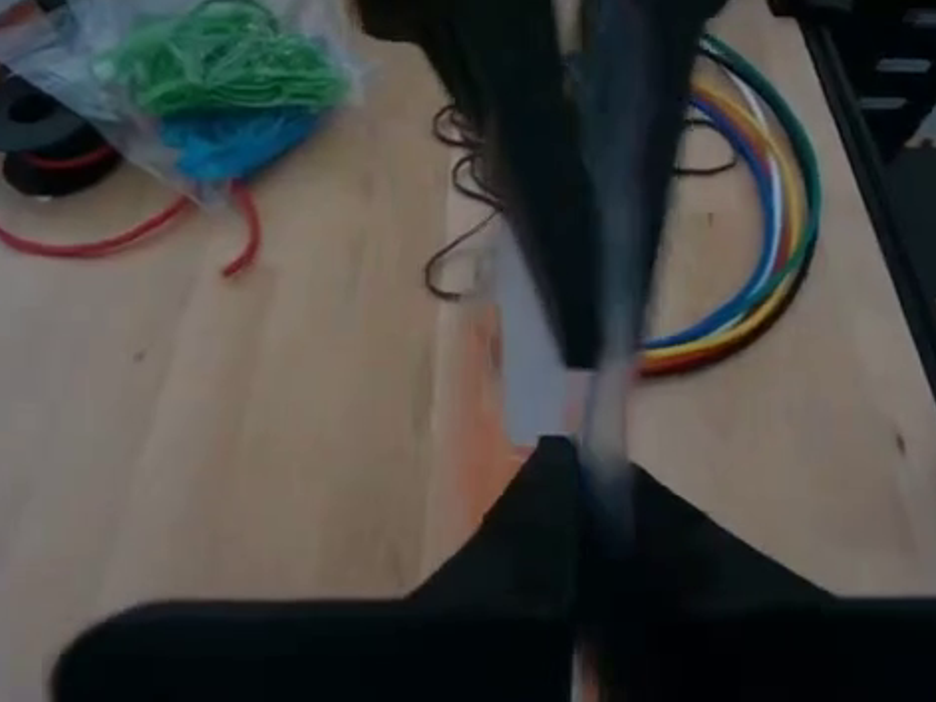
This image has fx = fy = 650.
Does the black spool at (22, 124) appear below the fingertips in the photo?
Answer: no
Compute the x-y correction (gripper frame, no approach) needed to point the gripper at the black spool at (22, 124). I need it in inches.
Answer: left: 11.2 inches, up: 2.1 inches
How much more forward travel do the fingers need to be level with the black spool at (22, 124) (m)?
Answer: 0.270 meters
